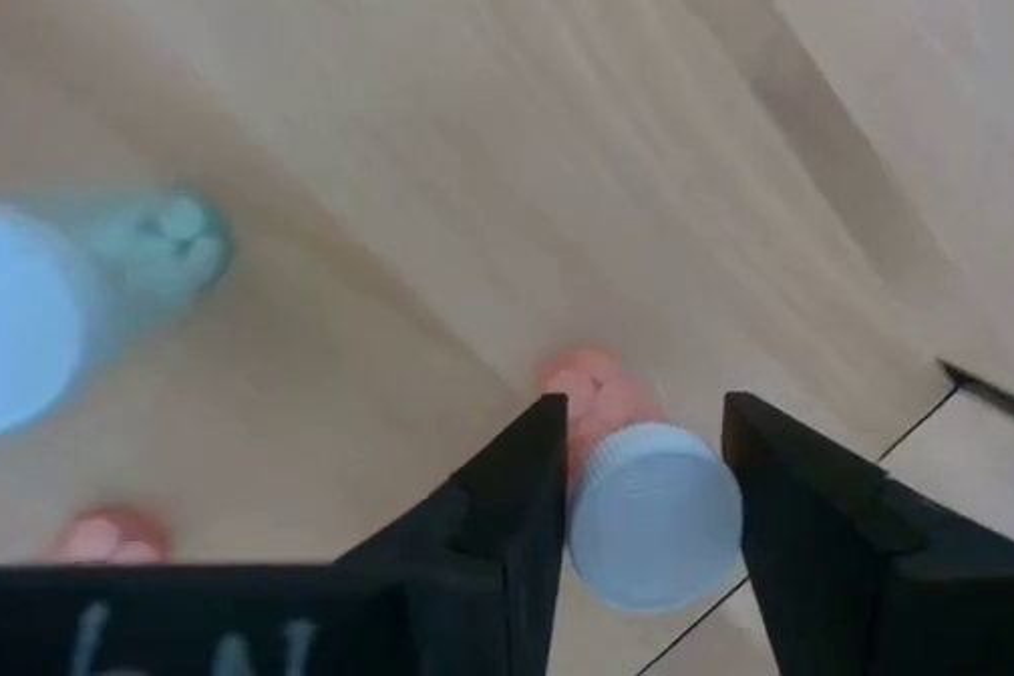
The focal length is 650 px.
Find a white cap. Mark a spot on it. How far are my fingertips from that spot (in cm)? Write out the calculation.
Where the fingertips would meet: pixel (649, 424), depth ≈ 10.9 cm
White cap: pixel (654, 538), depth ≈ 9.1 cm
Ahead = object depth − fingertip depth = 9.1 − 10.9 = -1.8 cm
Right of the fingertips ≈ -0.1 cm
Down from the fingertips ≈ 1.3 cm
Distance = √(ahead² + right² + down²) = √((-1.8)² + (-0.1)² + 1.3²) = 2.2 cm
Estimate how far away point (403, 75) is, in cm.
13.1
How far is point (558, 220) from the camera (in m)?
0.145
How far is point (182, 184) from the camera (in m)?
0.127
